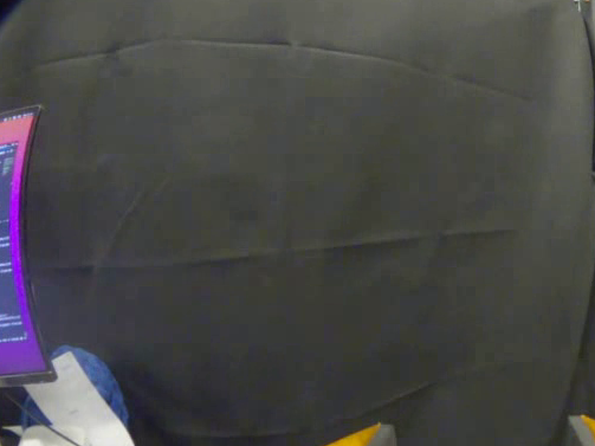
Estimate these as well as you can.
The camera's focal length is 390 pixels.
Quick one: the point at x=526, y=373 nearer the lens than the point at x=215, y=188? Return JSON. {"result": false}
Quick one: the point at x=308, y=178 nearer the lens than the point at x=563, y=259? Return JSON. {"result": true}
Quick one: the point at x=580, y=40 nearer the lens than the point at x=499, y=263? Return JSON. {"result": false}
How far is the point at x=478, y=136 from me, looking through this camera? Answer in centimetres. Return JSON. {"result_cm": 77.6}
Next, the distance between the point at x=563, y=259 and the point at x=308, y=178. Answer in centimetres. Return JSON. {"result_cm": 78.1}
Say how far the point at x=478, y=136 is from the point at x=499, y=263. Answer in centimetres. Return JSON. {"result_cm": 35.2}
